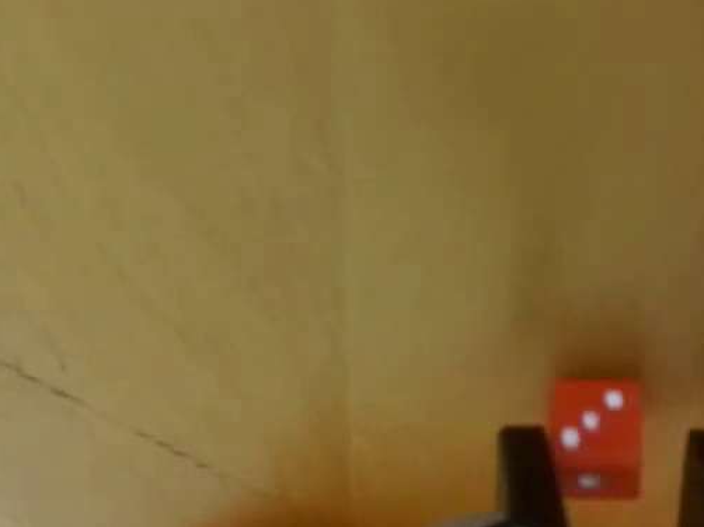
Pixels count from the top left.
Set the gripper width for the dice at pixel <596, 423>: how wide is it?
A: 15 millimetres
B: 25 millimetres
A: 15 millimetres
